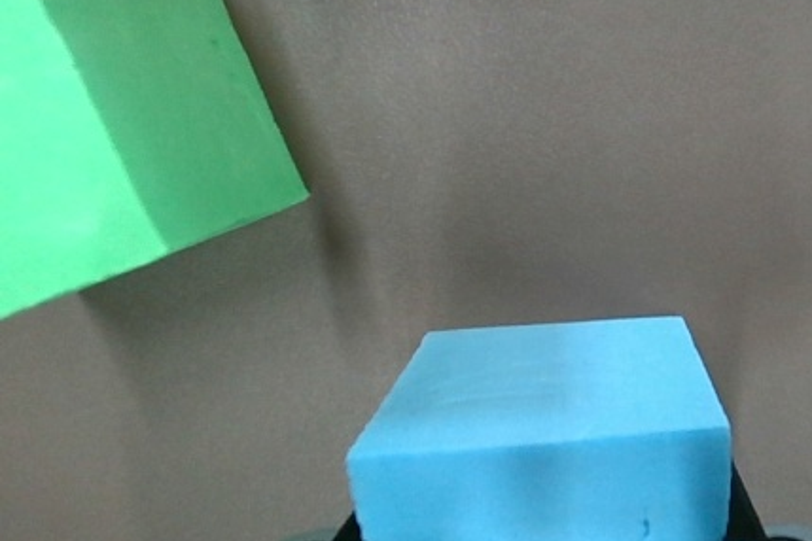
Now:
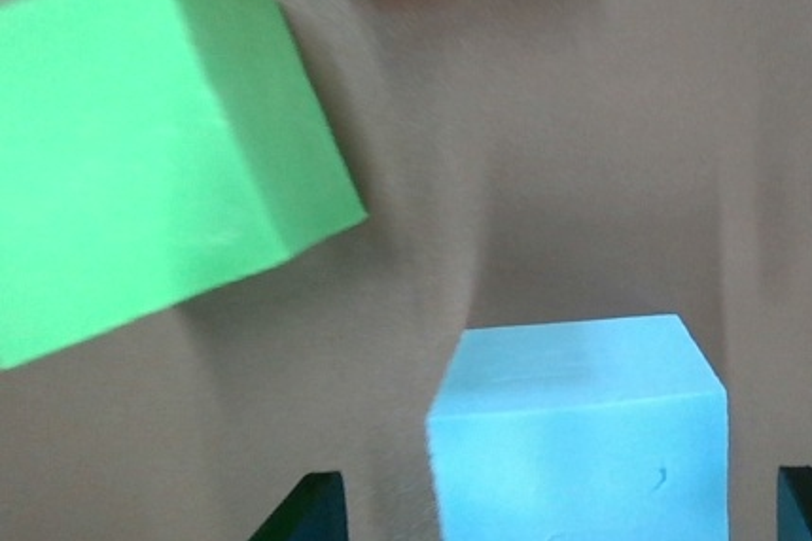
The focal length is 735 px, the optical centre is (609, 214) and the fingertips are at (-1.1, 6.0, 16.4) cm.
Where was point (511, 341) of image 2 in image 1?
[477, 348]
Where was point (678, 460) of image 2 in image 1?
[664, 510]
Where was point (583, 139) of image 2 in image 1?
[569, 104]
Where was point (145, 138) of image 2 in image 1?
out of view
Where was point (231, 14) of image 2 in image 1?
out of view
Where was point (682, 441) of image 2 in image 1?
[669, 486]
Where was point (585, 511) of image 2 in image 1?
out of view
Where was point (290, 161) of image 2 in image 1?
[189, 128]
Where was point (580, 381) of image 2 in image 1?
[548, 404]
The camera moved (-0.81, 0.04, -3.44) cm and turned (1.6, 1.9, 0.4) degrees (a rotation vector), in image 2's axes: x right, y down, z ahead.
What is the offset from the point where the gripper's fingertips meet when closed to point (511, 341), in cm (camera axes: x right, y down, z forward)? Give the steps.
In image 1: (477, 348)
Lens distortion: small
Corrected for the turn = (477, 348) rotated by (-1.6, -1.9, -0.4) degrees = (452, 371)
Disparity in x = 452 − 511 = -59 px
Pixels from centre = 452 − 609 = -157 px
Depth = (focal length × move right − pixels from centre × move ahead) / disparity = (735 × (-0.81) − (-157) × (-3.44)) / (-59) = (-595.35 − 540.08) / (-59) = -1135.43 / (-59) = 19.2 cm
Right of the camera = (x − centre x) × depth / focal length = (511 − 609) × 19.2 / 735 = -2.6 cm
Down from the camera = (y − centre y) × depth / focal length = (341 − 214) × 19.2 / 735 = 3.3 cm
From the fingertips = (right, down, depth) − fingertips = (-2.6, 3.3, 19.2) − (-1.1, 6.0, 16.4) = (-1.5, -2.7, 2.8) cm
If I closed now, would that point be between the fingertips? no
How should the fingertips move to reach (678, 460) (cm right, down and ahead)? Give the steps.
In image 1: (664, 510)
Lens distortion: small
Corrected for the turn = (664, 510) rotated by (-1.6, -1.9, -0.4) degrees = (642, 533)
Disparity in y = 533 − 460 = 73 px
Pixels from centre = 533 − 214 = 319 px
Depth = (focal length × move down − pixels from centre × move ahead) / disparity = (735 × 0.04 − 319 × (-3.44)) / 73 = (29.4 − (-1097.36)) / 73 = 1126.76 / 73 = 15.4 cm
Right of the camera = (x − centre x) × depth / focal length = (678 − 609) × 15.4 / 735 = 1.4 cm
Down from the camera = (y − centre y) × depth / focal length = (460 − 214) × 15.4 / 735 = 5.2 cm
From the fingertips = (right, down, depth) − fingertips = (1.4, 5.2, 15.4) − (-1.1, 6.0, 16.4) = (2.5, -0.8, -1.0) cm
If I closed now, would that point be between the fingertips? maybe
